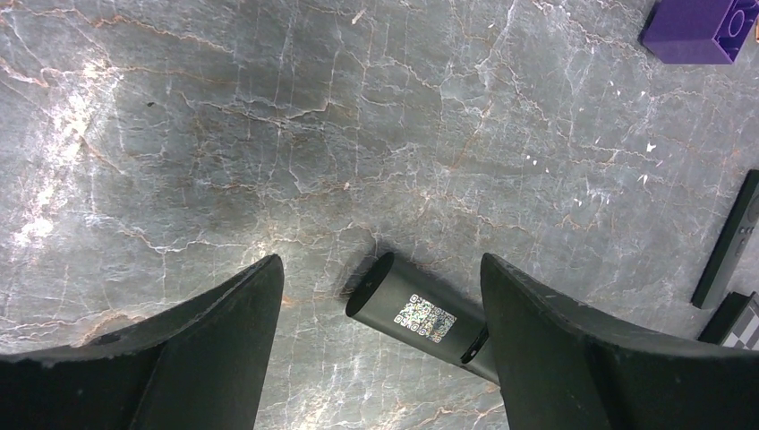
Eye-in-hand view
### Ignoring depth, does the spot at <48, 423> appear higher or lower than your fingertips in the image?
lower

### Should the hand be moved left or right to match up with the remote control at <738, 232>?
right

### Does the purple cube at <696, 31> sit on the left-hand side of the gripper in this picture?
no

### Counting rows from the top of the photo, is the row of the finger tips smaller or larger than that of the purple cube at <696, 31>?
larger

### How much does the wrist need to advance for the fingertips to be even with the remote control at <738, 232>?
approx. 147 mm

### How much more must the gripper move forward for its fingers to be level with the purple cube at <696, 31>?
approx. 131 mm

